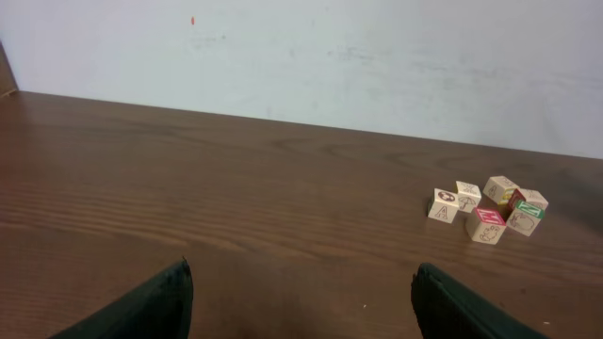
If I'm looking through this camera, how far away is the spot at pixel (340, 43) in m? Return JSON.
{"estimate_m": 0.540}
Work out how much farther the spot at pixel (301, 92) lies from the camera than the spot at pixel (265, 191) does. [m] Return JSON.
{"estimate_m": 0.179}
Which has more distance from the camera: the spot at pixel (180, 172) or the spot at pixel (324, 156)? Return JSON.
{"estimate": "spot at pixel (324, 156)"}
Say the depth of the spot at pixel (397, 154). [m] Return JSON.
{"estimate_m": 0.544}
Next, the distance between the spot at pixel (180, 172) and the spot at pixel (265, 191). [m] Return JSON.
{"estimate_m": 0.124}
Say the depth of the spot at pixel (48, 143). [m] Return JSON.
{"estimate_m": 0.451}
